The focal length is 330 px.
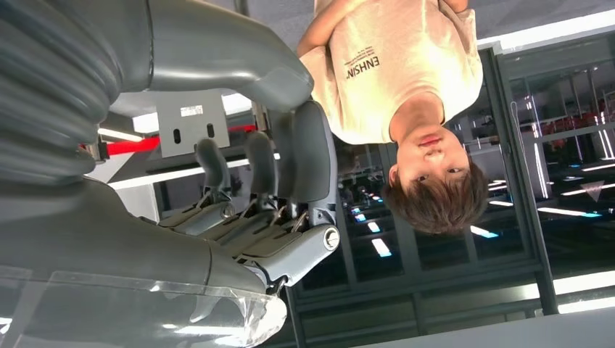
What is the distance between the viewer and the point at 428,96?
2.565 ft
